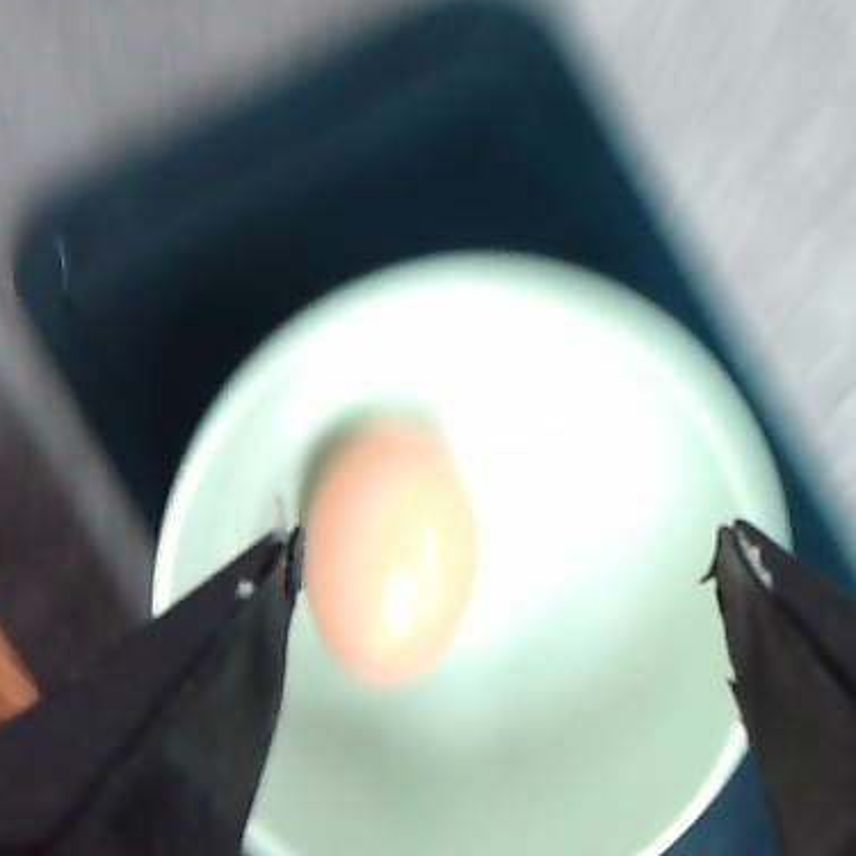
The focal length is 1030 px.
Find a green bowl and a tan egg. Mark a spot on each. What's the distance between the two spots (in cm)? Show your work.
Green bowl: pixel (574, 724), depth: about 26.9 cm
Tan egg: pixel (391, 523), depth: about 24.8 cm
Offset in the image plane: about 7.2 cm
Depth offset = 26.9 - 24.8 = 2.1 cm
Total distance = sqrt(offset in the image plane^2 + depth offset^2) = sqrt(7.2^2 + 2.1^2) = 7.5 cm
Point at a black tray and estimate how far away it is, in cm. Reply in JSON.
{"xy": [441, 135], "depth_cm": 29.3}
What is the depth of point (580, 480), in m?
0.28
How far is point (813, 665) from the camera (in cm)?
9.6
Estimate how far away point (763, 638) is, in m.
0.11
